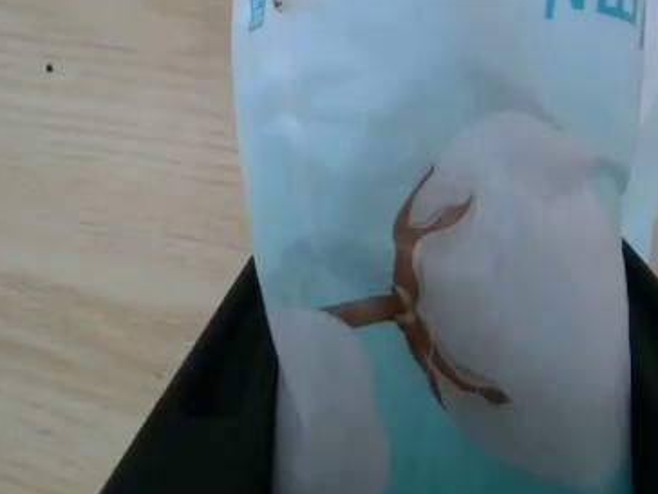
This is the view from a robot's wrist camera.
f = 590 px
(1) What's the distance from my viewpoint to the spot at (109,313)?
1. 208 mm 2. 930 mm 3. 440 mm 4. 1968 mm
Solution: 1.
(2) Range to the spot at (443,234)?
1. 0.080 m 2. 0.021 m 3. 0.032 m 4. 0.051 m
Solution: 1.
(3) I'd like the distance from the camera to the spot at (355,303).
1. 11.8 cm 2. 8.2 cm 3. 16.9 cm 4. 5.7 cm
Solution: 2.
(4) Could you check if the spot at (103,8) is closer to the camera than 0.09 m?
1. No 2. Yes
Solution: 1.
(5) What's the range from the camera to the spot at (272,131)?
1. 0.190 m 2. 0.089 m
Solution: 2.
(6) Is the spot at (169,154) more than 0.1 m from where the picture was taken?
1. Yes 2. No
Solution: 1.
